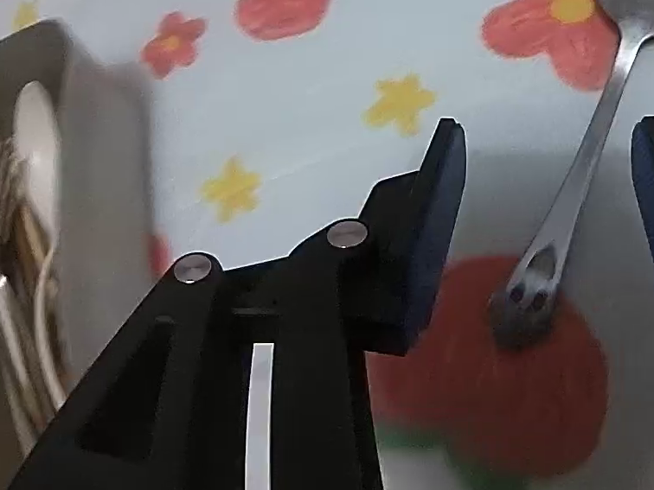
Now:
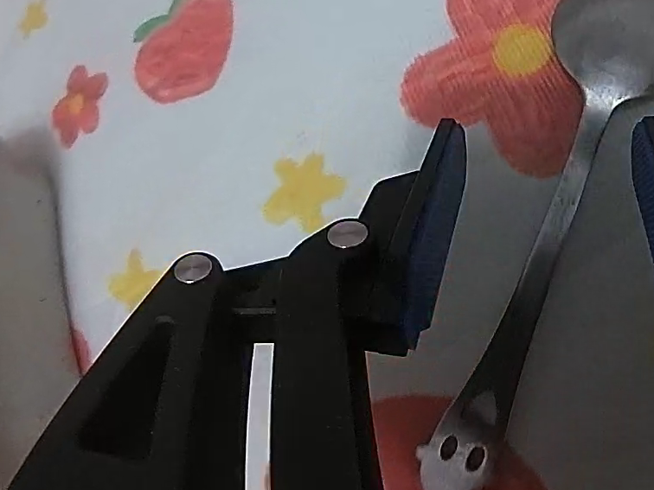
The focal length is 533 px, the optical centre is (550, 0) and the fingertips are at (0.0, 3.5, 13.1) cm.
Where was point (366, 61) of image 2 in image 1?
[449, 11]
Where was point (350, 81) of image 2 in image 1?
[440, 24]
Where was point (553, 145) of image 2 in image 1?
[597, 68]
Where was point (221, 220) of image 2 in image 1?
[322, 130]
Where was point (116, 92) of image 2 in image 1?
[215, 32]
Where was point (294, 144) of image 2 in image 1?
[393, 69]
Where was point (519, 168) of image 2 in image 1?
[571, 85]
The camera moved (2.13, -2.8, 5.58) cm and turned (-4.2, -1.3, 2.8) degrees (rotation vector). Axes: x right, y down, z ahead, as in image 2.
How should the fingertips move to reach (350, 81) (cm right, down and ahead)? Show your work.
Match in image 1: (440, 24)
Lens distortion: too large to triangulate
Depth by eye: about 15.0 cm
Right of the camera: about -6.0 cm
Down from the camera: about 2.4 cm
From the fingertips = (right, down, depth) - fingertips = (-6.0, 2.4, 15.0) - (0.0, 3.5, 13.1) = (-6.0, -1.1, 1.9) cm
Between the fingers? no
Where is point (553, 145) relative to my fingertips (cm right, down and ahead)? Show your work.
Match in image 1: (597, 68)
Lens distortion: small
Without the rotation = (597, 68) rotated by (4.2, 1.3, -2.8) degrees = (611, 26)
Parallax in y = 26 - 145 = -119 px
Pixels from centre = 26 - 0 = 26 px
Depth = (focal length * move down - pixels from centre * move ahead) / parallax = (533 * (-2.8) - 26 * 5.58) / (-119) = (-1492.4 - 145.08) / (-119) = -1637.48 / (-119) = 13.8 cm
Right of the camera = (x - centre x) * depth / focal length = (553 - 550) * 13.8 / 533 = 0.1 cm
Down from the camera = (y - centre y) * depth / focal length = (145 - 0) * 13.8 / 533 = 3.8 cm
From the fingertips = (right, down, depth) - fingertips = (0.1, 3.8, 13.8) - (0.0, 3.5, 13.1) = (0.1, 0.3, 0.7) cm
Between the fingers? maybe
